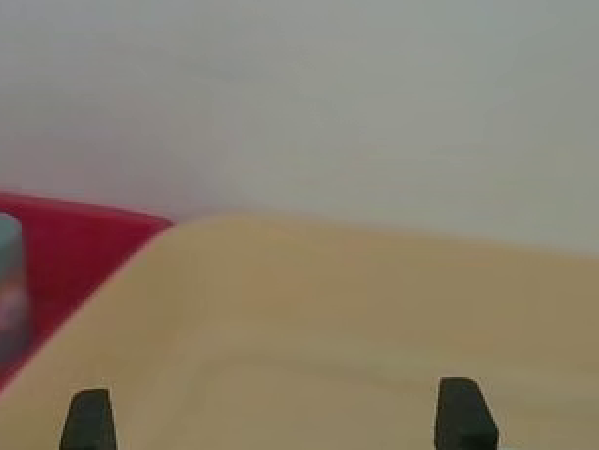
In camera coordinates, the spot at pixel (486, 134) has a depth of 39.8 cm.
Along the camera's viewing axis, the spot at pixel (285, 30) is 40.0 cm out.
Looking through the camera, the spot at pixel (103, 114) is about 44.5 cm away.
